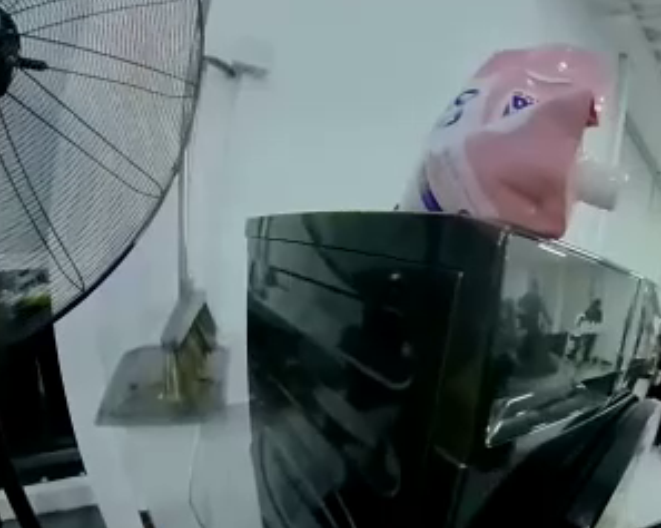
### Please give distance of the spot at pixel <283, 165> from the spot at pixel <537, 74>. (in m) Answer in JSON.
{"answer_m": 0.696}

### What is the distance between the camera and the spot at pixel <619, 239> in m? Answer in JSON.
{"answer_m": 2.266}

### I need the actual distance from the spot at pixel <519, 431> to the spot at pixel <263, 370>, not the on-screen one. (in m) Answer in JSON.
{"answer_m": 0.391}

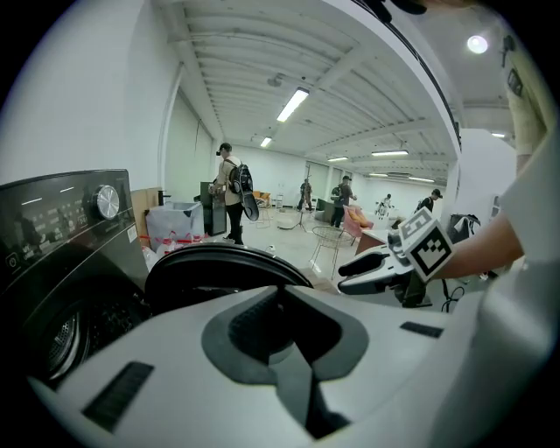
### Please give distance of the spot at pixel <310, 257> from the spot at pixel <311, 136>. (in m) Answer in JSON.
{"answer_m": 3.887}

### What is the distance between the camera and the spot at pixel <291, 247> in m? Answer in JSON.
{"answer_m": 2.446}

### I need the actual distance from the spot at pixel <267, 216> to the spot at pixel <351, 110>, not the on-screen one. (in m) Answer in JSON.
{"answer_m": 3.609}

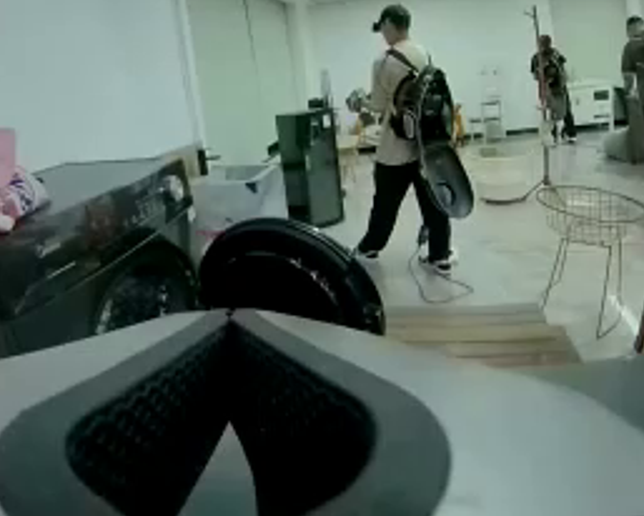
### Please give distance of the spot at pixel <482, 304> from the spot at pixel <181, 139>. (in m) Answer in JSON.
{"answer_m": 2.020}

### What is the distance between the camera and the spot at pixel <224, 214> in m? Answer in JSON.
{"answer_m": 2.055}

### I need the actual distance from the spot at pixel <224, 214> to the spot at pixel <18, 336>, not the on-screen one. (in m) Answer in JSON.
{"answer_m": 1.600}

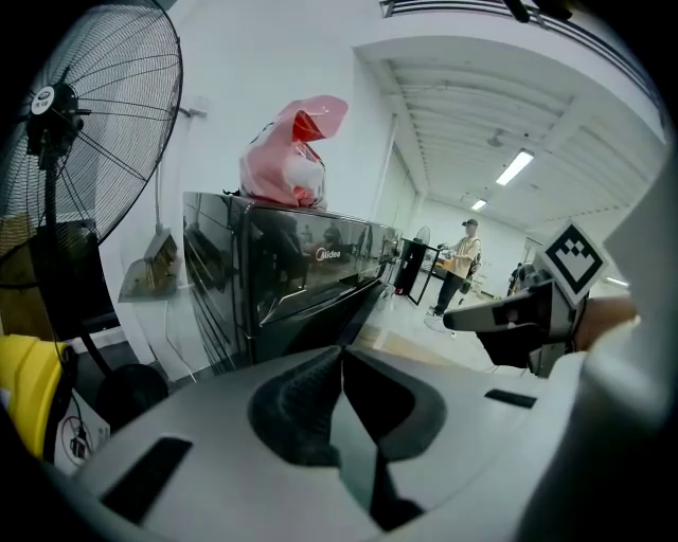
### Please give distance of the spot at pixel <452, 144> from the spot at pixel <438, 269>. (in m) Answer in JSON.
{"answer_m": 3.739}

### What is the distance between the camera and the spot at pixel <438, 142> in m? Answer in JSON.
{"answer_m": 2.072}

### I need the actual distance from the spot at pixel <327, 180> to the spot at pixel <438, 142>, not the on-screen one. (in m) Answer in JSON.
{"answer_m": 2.518}

